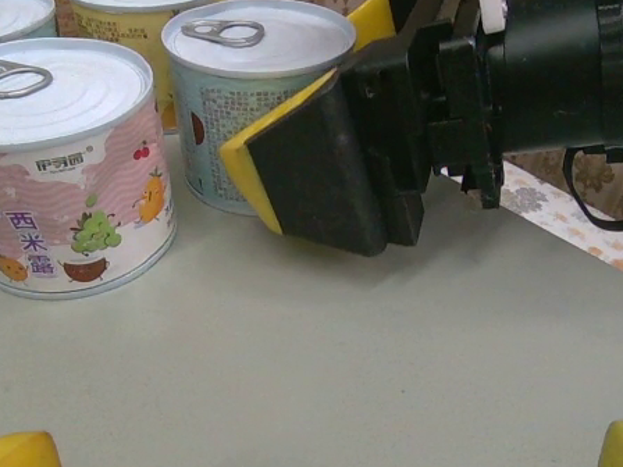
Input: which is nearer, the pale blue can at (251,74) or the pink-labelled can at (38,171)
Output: the pink-labelled can
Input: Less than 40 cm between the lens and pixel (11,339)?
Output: yes
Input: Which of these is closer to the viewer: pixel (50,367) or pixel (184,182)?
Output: pixel (50,367)
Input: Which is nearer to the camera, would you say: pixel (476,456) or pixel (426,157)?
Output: pixel (476,456)
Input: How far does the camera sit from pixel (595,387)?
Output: 16.2 cm
